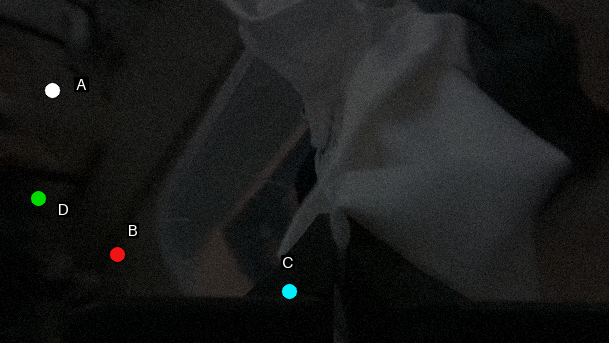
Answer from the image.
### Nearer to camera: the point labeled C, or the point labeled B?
the point labeled C

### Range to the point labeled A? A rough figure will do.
11 ft

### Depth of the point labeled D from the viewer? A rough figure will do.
9 ft

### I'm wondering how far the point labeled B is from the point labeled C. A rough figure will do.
8 ft

